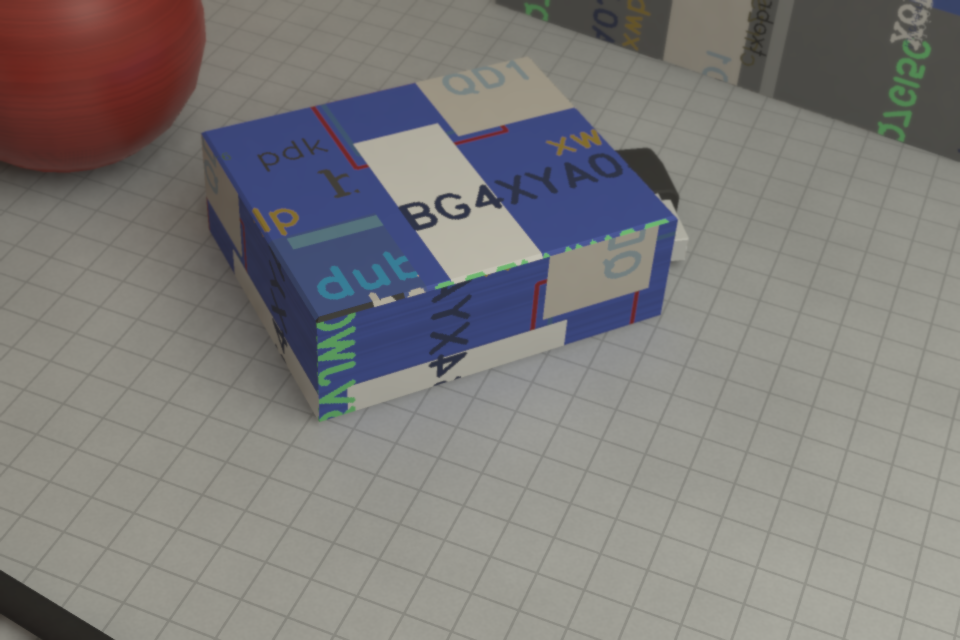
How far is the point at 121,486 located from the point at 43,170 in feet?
0.317

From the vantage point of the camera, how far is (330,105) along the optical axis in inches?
13.73

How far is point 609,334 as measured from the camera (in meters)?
0.340

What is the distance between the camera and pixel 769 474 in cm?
31.2

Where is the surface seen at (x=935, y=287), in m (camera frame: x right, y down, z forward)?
(0.107, -0.008, 0.358)

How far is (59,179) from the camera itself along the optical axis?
37.0 cm

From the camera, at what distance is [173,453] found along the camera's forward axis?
307 millimetres

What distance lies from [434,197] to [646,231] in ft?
0.150

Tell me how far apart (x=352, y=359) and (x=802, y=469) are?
95 millimetres

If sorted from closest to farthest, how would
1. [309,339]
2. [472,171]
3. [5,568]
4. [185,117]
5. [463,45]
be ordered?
[5,568] < [309,339] < [472,171] < [185,117] < [463,45]

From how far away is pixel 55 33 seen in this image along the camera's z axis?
329 millimetres

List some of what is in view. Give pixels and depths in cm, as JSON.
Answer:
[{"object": "box", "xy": [432, 232], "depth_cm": 31.7}]

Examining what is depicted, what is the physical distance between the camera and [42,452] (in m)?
0.305

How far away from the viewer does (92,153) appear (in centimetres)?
35.1

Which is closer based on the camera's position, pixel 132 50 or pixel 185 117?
pixel 132 50

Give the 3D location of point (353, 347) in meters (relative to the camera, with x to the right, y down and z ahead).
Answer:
(-0.025, 0.006, 0.305)

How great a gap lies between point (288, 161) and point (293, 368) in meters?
0.046

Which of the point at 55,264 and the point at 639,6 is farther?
the point at 639,6
